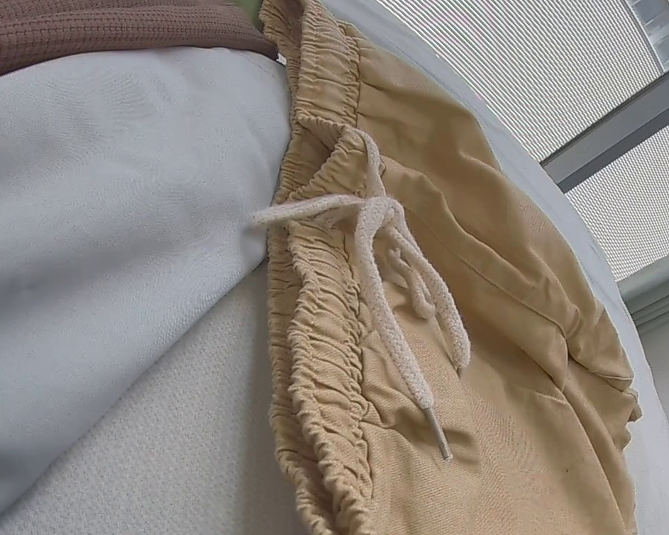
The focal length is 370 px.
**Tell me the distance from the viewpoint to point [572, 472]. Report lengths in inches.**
~7.8 in

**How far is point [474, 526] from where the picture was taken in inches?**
~5.0 in

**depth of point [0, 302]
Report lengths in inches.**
~2.5 in

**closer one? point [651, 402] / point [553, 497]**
Point [553, 497]

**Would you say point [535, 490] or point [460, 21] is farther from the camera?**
Point [460, 21]

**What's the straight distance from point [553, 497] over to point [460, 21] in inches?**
~51.4 in

